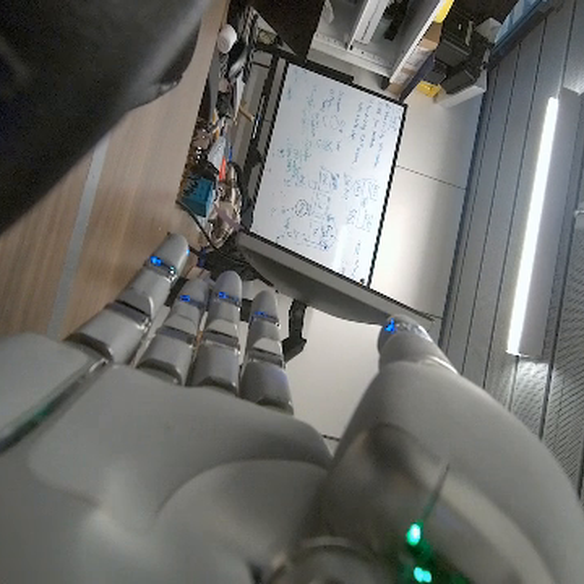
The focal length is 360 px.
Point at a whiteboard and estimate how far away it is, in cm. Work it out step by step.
Location: (323, 187)
Edges: (266, 159), (388, 187)
Span in pixels = sqrt((388 - 266)^2 + (187 - 159)^2) = 125 px
Real span: about 75.7 cm
Depth = focal length * real span / span in pixels = 360 * 75.7 / 125 = 218.0 cm
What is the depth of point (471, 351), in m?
2.138
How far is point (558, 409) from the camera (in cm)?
153.8
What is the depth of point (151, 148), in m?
0.362
